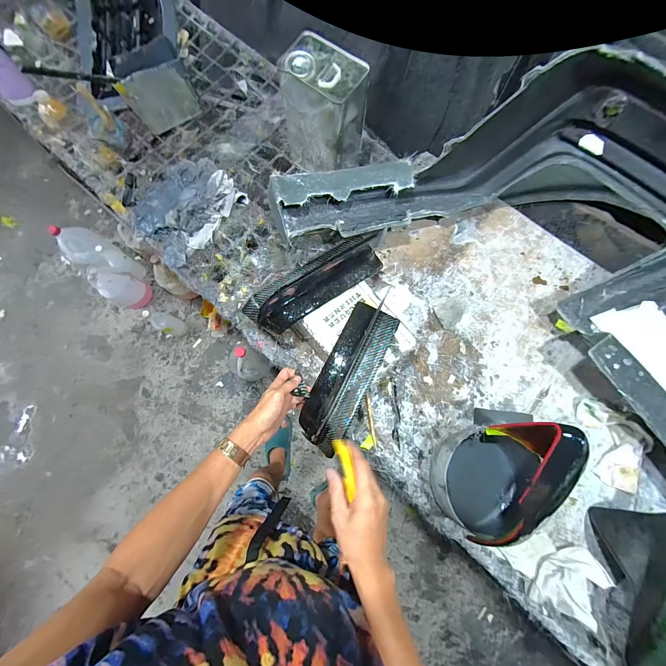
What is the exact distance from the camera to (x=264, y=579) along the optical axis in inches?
14.96

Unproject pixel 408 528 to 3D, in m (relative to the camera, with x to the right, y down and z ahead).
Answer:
(0.303, 0.787, 1.191)

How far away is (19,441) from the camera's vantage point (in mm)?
1306

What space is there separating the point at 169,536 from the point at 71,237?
143.4 cm

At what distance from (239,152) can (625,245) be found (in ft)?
4.691

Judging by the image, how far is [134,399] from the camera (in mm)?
1351

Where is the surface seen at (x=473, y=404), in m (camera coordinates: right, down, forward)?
(0.302, 0.152, 0.635)

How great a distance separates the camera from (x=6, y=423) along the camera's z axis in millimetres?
1305

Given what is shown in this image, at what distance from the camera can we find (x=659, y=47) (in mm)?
919

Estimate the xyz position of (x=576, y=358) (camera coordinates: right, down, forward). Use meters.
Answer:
(0.524, 0.056, 0.638)

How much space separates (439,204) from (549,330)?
0.378m

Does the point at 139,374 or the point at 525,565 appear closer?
the point at 525,565

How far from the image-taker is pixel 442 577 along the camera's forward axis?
1151 millimetres

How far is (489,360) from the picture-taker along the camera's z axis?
65.7 centimetres

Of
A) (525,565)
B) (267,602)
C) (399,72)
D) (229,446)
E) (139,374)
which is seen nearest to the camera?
(267,602)

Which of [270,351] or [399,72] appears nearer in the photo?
[270,351]

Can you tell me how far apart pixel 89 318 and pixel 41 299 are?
25.2cm

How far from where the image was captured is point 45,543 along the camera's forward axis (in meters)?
1.225

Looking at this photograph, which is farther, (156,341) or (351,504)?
(156,341)

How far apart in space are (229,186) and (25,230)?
1.478 m

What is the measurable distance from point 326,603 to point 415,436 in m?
0.328

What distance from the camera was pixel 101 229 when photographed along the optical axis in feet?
5.038

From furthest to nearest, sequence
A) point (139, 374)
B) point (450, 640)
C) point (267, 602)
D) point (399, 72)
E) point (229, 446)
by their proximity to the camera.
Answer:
point (139, 374), point (399, 72), point (450, 640), point (229, 446), point (267, 602)
